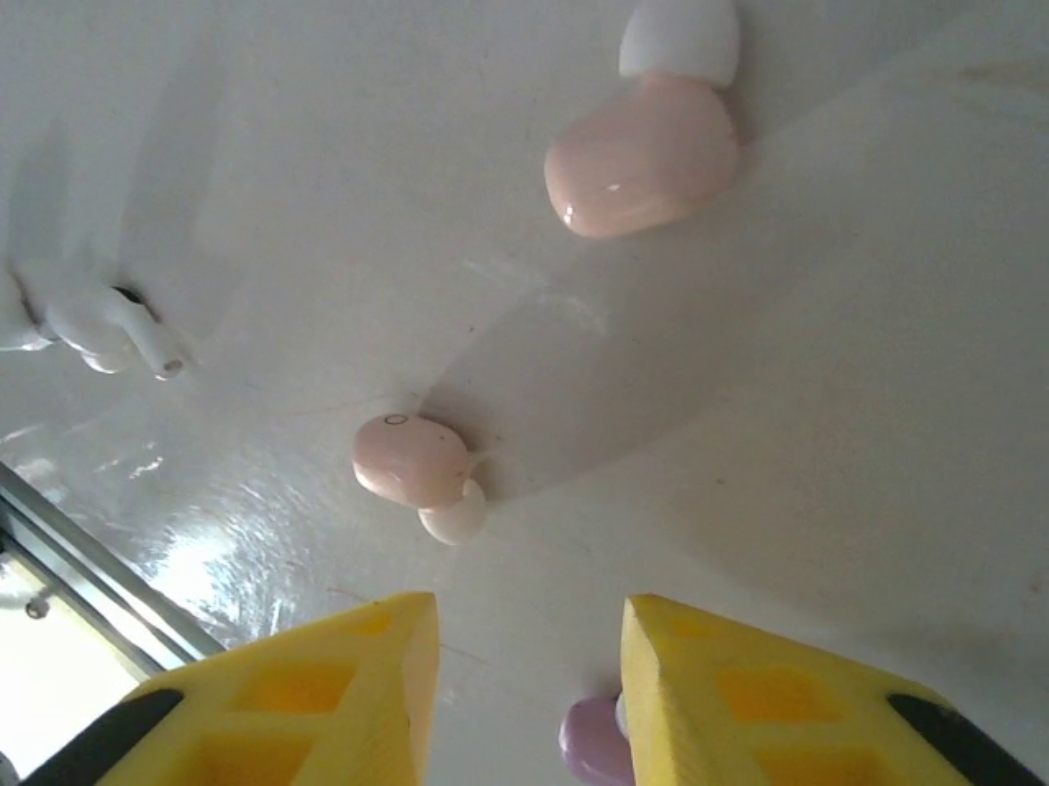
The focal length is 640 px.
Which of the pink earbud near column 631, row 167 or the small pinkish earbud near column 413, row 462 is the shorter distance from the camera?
The nearer one is the pink earbud.
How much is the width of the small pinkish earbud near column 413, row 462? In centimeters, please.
1.5 cm
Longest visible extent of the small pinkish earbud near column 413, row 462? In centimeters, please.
2.6 cm.
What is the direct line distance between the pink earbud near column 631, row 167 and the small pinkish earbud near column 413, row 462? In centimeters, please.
Best guess: 6.0 cm.
